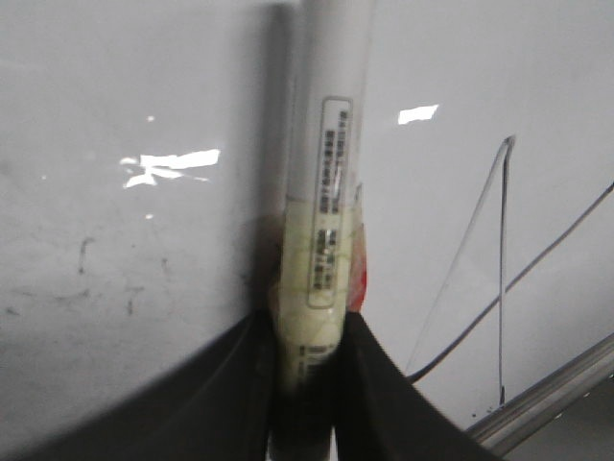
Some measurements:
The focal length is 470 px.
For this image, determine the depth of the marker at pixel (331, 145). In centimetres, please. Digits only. 8.8
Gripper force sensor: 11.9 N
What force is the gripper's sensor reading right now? The gripper's force sensor reads 11.9 N.
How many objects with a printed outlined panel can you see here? Just one
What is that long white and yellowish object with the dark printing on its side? It looks like a marker pen.
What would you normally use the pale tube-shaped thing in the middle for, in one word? Writing
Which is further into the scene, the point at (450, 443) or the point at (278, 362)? point at (278, 362)
